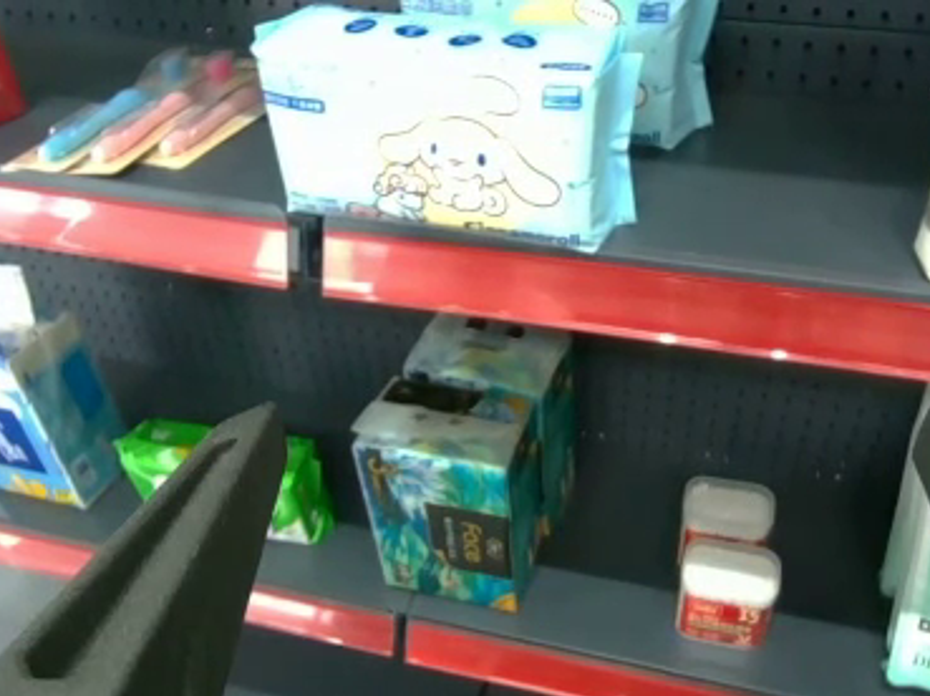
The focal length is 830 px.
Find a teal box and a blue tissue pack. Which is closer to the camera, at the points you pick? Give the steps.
Teal box: at (447, 452), depth ≈ 65.4 cm
Blue tissue pack: at (452, 122), depth ≈ 43.7 cm
Comparison: 43.7 < 65.4
Closer: blue tissue pack
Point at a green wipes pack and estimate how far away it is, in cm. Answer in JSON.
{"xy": [155, 450], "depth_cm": 77.3}
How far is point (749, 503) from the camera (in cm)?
76.7
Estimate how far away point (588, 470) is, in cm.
89.0
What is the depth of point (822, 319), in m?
0.451
